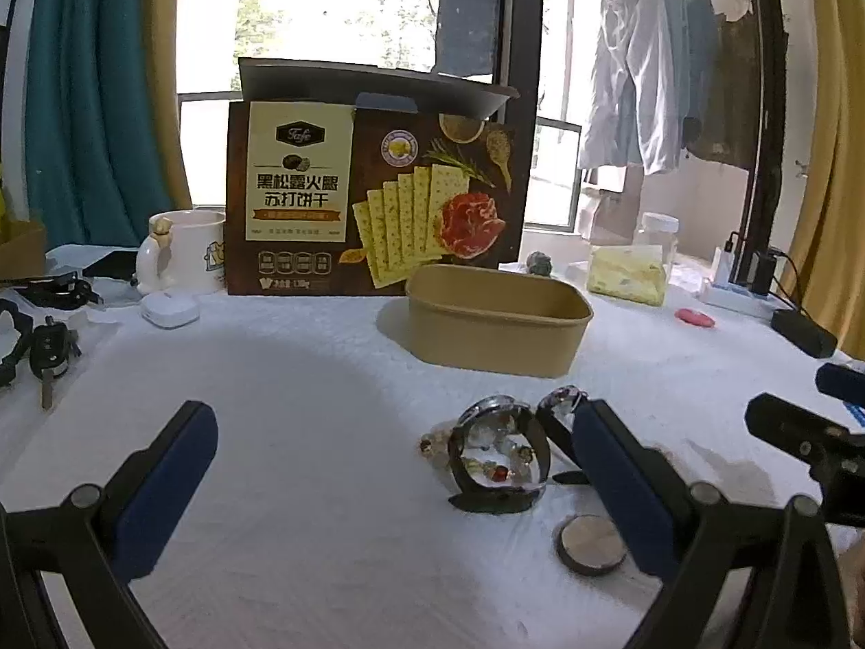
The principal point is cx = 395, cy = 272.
Question: What is the camera-relative position of the white mug, in centimeters, with the axes x right, y down, z forward?
Answer: (-23.1, -2.6, 41.6)

